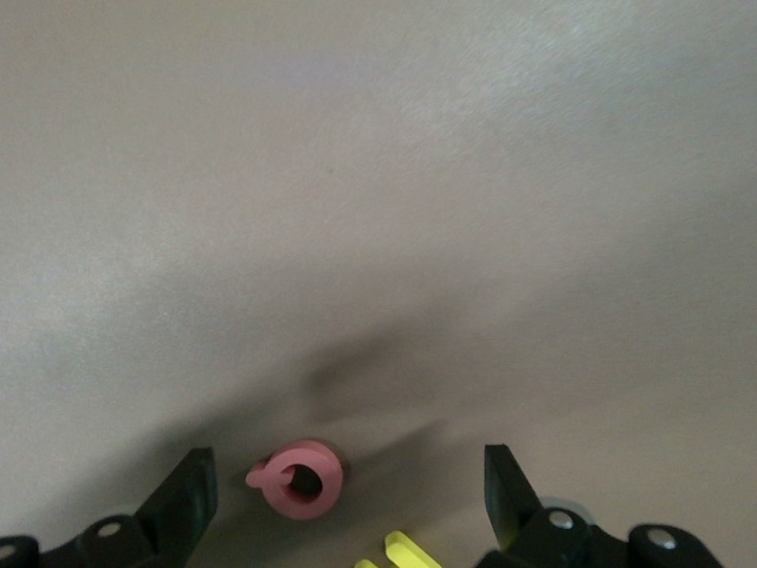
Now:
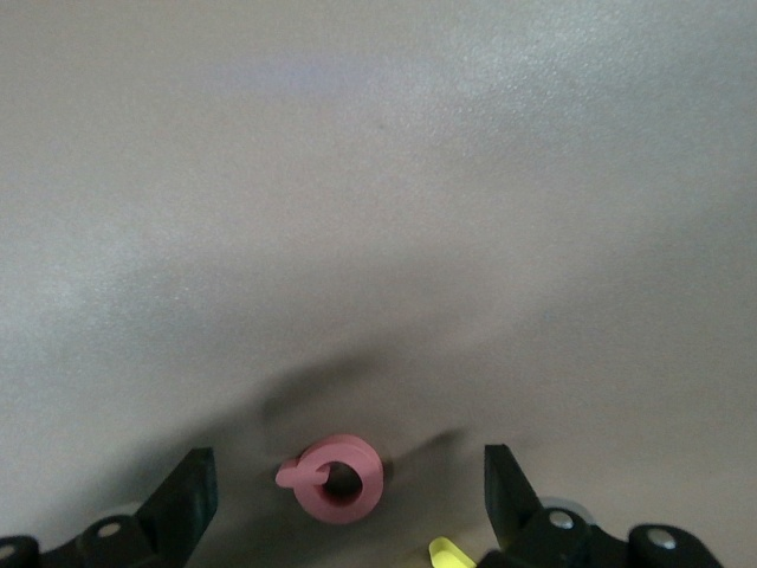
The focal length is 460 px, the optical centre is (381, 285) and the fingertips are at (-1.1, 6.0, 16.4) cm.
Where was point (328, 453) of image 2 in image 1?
[292, 457]
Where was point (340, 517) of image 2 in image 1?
[302, 513]
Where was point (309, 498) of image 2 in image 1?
[275, 497]
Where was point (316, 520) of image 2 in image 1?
[281, 515]
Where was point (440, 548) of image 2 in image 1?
[393, 540]
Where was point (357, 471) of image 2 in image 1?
[318, 473]
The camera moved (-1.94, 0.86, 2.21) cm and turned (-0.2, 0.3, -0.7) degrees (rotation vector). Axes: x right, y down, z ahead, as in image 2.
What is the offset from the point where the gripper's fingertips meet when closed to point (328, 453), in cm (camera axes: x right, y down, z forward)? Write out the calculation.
Same point in image 1: (292, 457)
Lens distortion: small
Without the rotation = (292, 457) rotated by (0.2, -0.3, 0.7) degrees = (288, 454)
Disparity in x = 288 - 328 = -40 px
Pixels from centre = 288 - 381 = -93 px
Depth = (focal length * move right - pixels from centre * move ahead) / disparity = (460 * (-1.94) - (-93) * 2.21) / (-40) = (-892.4 - (-205.53)) / (-40) = -686.87 / (-40) = 17.2 cm
Right of the camera = (x - centre x) * depth / focal length = (328 - 381) * 17.2 / 460 = -2.0 cm
Down from the camera = (y - centre y) * depth / focal length = (453 - 285) * 17.2 / 460 = 6.3 cm
Offset = (right, down, depth) - fingertips = (-2.0, 6.3, 17.2) - (-1.1, 6.0, 16.4) = (-0.9, 0.3, 0.8) cm
Between the fingers? maybe
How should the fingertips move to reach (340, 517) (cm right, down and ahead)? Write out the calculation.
Same point in image 1: (302, 513)
Lens distortion: small
Without the rotation = (302, 513) rotated by (0.2, -0.3, 0.7) degrees = (297, 510)
Disparity in x = 297 - 340 = -43 px
Pixels from centre = 297 - 381 = -84 px
Depth = (focal length * move right - pixels from centre * move ahead) / disparity = (460 * (-1.94) - (-84) * 2.21) / (-43) = (-892.4 - (-185.64)) / (-43) = -706.76 / (-43) = 16.4 cm
Right of the camera = (x - centre x) * depth / focal length = (340 - 381) * 16.4 / 460 = -1.5 cm
Down from the camera = (y - centre y) * depth / focal length = (517 - 285) * 16.4 / 460 = 8.3 cm
Offset = (right, down, depth) - fingertips = (-1.5, 8.3, 16.4) - (-1.1, 6.0, 16.4) = (-0.4, 2.3, 0.0) cm
Between the fingers? no
